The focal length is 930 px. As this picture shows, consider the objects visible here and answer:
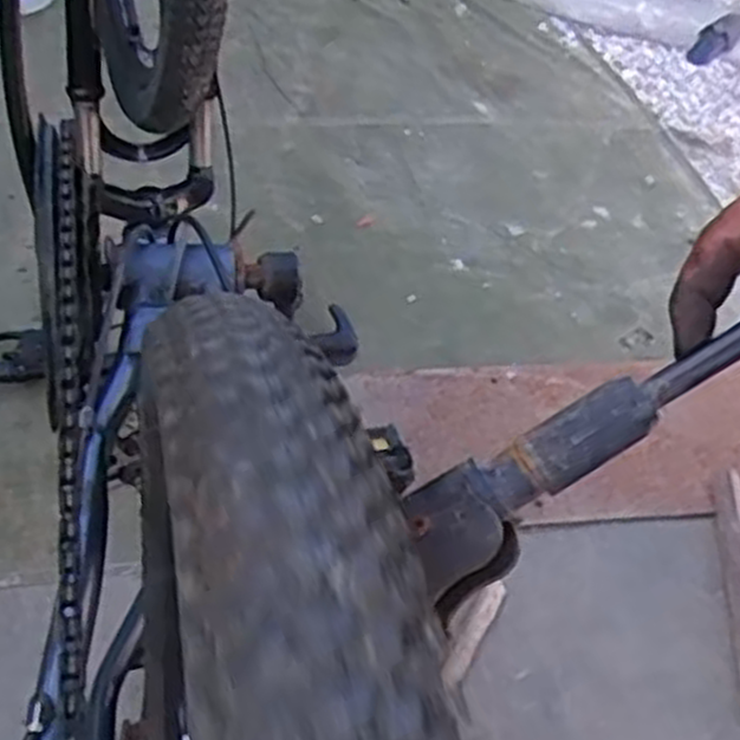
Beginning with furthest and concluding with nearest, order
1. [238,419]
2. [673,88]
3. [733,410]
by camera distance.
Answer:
[673,88]
[733,410]
[238,419]

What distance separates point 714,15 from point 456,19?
60.8 cm

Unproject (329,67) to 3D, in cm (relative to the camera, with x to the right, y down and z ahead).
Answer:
(-8.1, -58.2, 179.6)

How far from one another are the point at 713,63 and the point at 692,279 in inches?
74.65

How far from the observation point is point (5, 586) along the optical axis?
96.9cm

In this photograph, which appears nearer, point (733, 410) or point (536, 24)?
point (733, 410)

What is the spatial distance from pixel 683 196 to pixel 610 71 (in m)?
0.422

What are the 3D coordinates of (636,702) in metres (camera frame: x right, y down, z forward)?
(0.278, 0.349, 0.983)

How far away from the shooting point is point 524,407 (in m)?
1.266

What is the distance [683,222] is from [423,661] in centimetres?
157.8

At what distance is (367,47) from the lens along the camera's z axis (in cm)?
184.9

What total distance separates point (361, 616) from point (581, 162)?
1630mm

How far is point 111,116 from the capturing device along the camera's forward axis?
3.041 feet

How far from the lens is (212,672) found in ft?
0.493

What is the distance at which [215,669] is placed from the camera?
15.0 centimetres

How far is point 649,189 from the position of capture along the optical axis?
1670 mm

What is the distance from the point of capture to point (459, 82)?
6.075 feet

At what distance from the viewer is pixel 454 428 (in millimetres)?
1221

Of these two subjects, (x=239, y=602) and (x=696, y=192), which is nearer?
(x=239, y=602)

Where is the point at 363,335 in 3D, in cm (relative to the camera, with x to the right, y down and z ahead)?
(-1.0, -4.8, 129.9)

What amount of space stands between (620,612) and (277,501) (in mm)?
970

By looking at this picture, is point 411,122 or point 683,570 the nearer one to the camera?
point 683,570

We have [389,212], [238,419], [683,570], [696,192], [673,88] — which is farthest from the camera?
[673,88]
